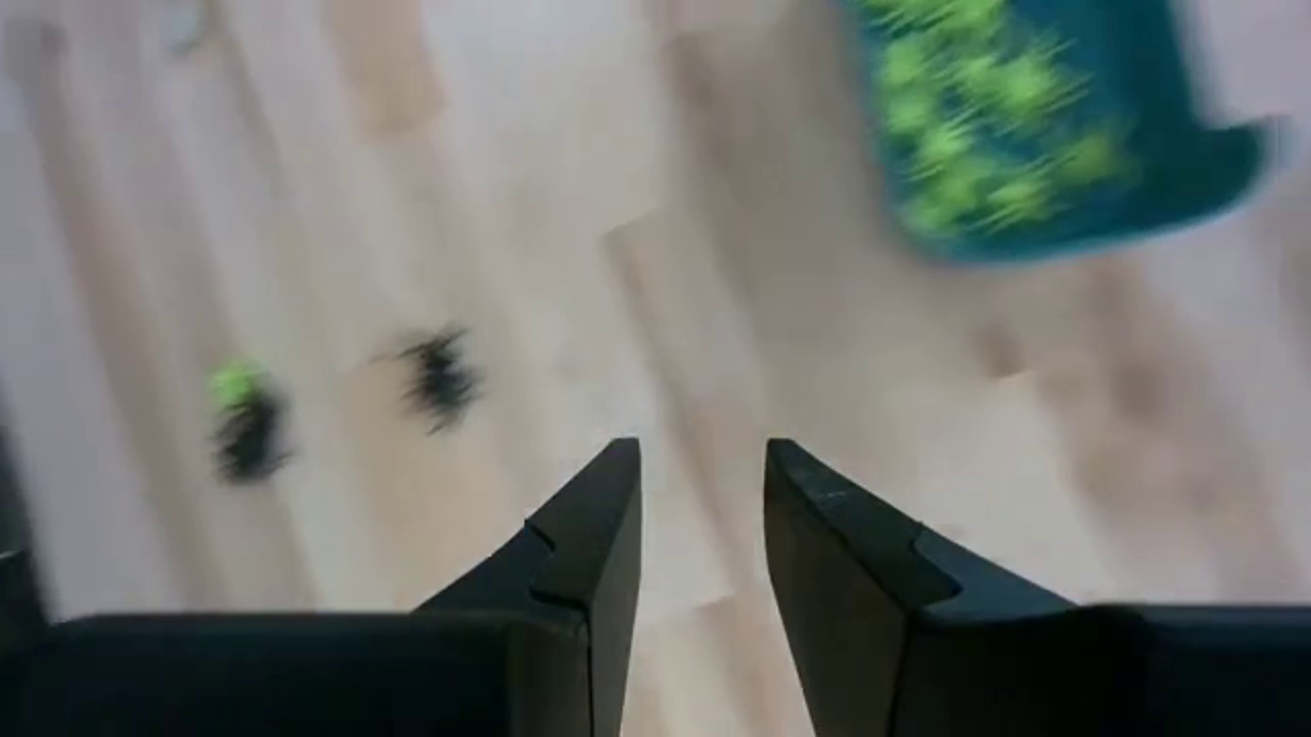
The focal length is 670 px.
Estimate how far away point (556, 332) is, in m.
0.278
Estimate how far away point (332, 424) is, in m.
0.296
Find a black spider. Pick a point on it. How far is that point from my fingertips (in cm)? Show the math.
Where the fingertips would meet: at (716, 476), depth: about 10.9 cm
Black spider: at (443, 379), depth: about 28.6 cm
Ahead = object depth - fingertip depth = 28.6 - 10.9 = 17.7 cm
Right of the fingertips: about -10.0 cm
Down from the fingertips: about -1.1 cm
Distance = sqrt(ahead^2 + right^2 + down^2) = sqrt(17.7^2 + (-10.0)^2 + (-1.1)^2) = 20.4 cm
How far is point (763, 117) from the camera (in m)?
0.265
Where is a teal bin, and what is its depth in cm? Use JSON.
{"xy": [1195, 166], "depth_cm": 20.5}
